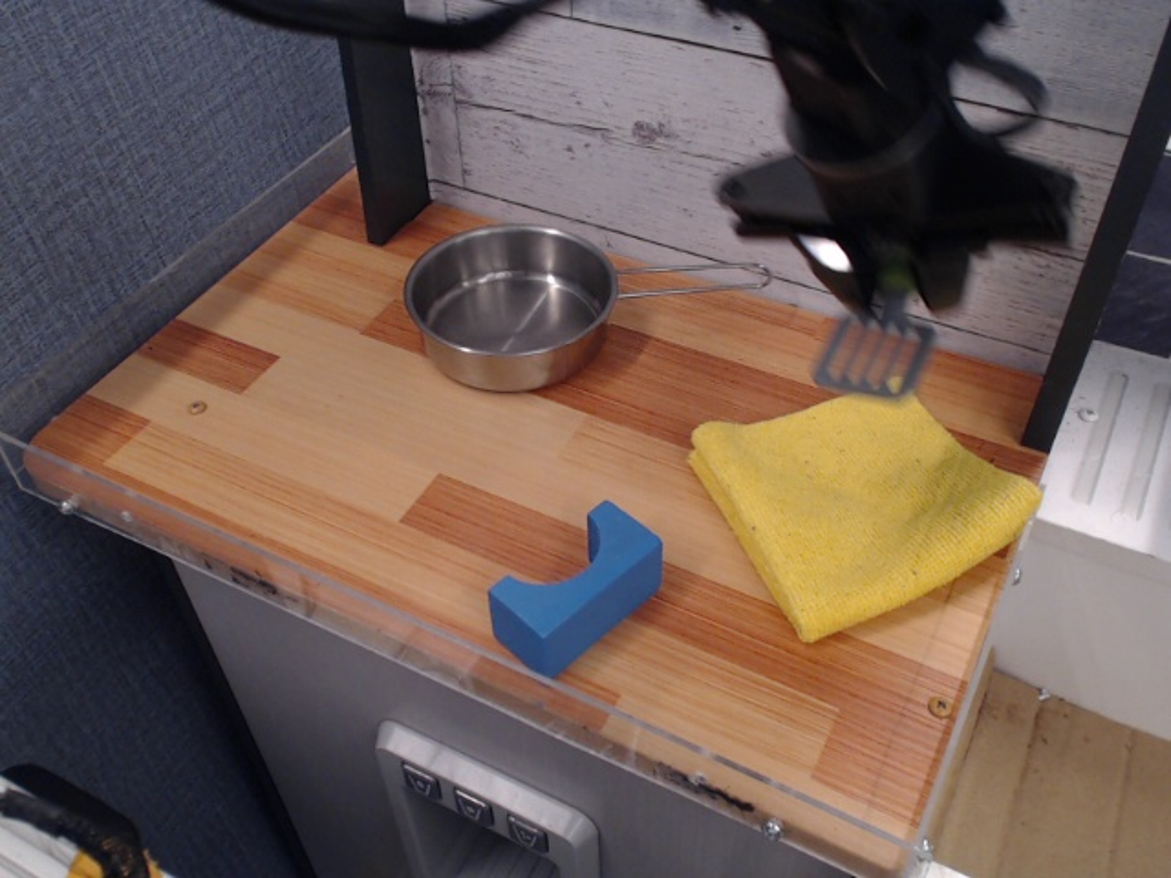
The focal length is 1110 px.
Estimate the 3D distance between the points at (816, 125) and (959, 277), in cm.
8.5
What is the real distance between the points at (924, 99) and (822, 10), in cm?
5.6
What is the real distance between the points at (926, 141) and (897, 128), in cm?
3.5
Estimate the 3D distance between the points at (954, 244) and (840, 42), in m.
0.095
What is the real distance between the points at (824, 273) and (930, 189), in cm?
4.9
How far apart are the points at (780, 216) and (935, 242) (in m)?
0.052
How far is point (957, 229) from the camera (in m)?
0.335
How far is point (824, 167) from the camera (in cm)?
29.2
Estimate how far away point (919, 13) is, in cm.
25.0
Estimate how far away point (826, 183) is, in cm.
31.6
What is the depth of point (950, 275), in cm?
34.9
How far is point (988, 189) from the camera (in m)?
0.320
